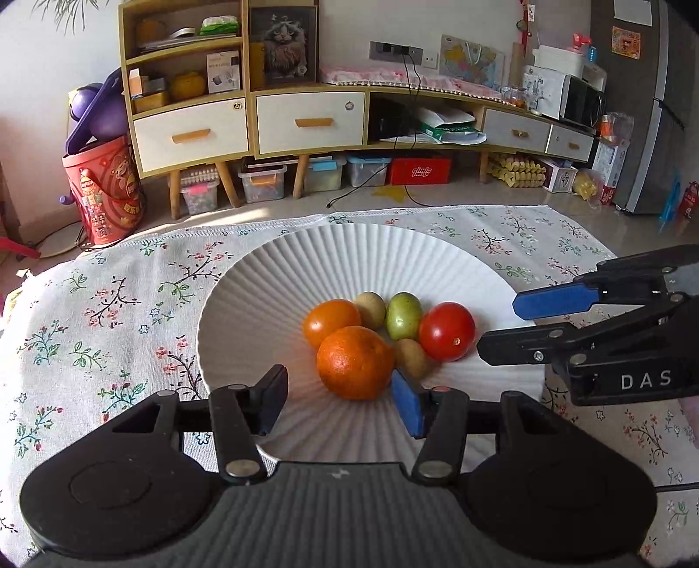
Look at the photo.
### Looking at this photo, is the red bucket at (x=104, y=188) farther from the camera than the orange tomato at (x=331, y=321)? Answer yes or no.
yes

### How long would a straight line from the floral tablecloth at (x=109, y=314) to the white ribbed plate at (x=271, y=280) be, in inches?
My estimate is 5.8in.

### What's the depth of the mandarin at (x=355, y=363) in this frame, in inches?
It's about 6.3in away.

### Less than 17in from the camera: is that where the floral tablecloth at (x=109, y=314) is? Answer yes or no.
yes

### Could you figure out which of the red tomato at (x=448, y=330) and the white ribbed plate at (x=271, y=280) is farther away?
The white ribbed plate is further.

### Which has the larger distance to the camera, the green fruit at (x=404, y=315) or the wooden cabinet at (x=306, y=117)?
It would be the wooden cabinet.

